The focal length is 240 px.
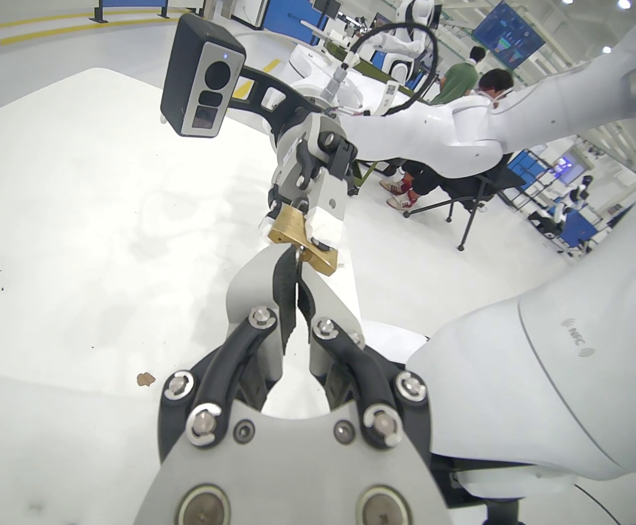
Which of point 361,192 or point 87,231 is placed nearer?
point 87,231

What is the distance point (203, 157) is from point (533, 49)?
6.295 meters

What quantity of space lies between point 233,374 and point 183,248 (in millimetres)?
261

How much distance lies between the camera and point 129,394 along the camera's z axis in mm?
186

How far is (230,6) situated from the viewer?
12.795ft

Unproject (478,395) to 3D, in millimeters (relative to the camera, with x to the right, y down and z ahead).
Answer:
(206, 151, 264)

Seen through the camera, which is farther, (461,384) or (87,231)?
(461,384)

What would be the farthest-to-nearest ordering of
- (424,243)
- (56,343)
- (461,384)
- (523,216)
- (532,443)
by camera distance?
(523,216) → (424,243) → (461,384) → (532,443) → (56,343)

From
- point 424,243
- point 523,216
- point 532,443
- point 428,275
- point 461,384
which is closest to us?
point 532,443

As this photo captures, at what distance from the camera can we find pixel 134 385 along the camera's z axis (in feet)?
0.628

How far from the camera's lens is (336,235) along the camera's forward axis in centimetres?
14.4

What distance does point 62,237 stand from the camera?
0.236m

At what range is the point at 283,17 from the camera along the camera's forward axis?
13.596 ft

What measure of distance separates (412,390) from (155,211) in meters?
0.346

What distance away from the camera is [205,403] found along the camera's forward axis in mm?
62

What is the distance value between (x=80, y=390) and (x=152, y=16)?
4.579 metres

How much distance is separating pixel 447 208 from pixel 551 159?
3069 millimetres

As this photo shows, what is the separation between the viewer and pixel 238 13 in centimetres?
409.3

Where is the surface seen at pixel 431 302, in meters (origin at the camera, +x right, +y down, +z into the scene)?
(0.899, 0.257, 1.623)

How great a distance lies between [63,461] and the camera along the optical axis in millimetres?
143

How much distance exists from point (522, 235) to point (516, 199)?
3.454ft

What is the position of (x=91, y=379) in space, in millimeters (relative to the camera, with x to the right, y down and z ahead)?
(-170, 92, 181)

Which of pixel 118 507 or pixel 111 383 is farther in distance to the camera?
pixel 111 383
